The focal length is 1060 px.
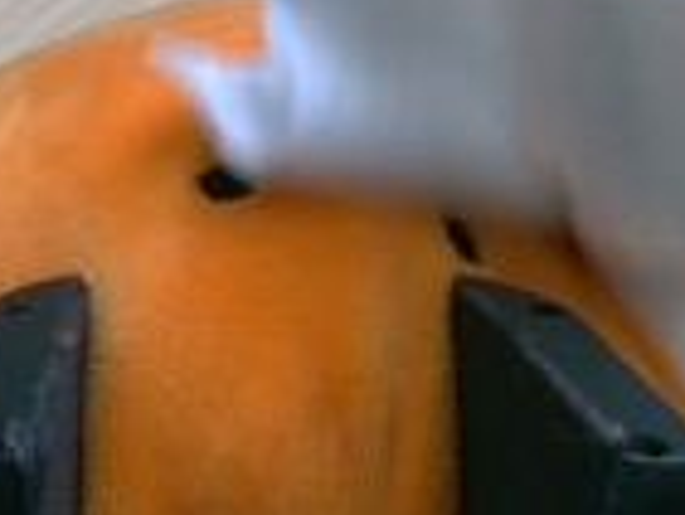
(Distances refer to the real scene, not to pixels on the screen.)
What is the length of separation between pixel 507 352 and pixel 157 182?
0.04 meters

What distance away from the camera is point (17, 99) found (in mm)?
128

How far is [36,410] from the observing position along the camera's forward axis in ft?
0.24

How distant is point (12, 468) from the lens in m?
0.07

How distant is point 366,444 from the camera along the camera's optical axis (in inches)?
3.71

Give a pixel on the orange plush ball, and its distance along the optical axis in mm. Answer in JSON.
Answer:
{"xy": [240, 439], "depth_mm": 92}

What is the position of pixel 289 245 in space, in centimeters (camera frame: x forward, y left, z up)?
(10.3, 0.6, 0.1)

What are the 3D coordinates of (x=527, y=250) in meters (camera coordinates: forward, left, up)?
(0.112, -0.018, 0.001)

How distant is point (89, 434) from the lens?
92mm

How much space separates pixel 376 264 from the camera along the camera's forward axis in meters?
0.10

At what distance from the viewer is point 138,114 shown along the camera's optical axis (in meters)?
0.12

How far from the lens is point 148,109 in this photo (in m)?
0.12

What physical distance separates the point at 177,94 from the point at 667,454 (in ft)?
0.23

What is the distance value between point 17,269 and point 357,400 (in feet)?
0.12

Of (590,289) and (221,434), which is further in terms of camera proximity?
(590,289)

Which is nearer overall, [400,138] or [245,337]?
[245,337]
